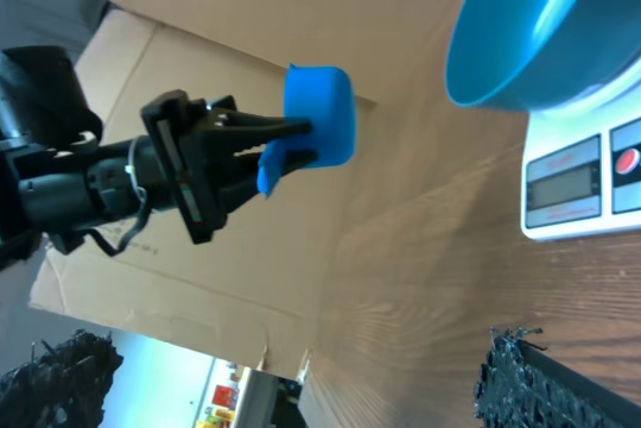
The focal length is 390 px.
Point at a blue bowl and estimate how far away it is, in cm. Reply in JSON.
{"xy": [538, 49], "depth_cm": 20.0}
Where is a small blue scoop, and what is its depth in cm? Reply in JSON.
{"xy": [319, 99], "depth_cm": 28.1}
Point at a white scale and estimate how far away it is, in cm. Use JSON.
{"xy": [604, 150], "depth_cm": 24.3}
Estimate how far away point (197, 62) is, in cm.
97.9
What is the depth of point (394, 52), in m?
0.833
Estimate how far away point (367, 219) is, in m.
0.797
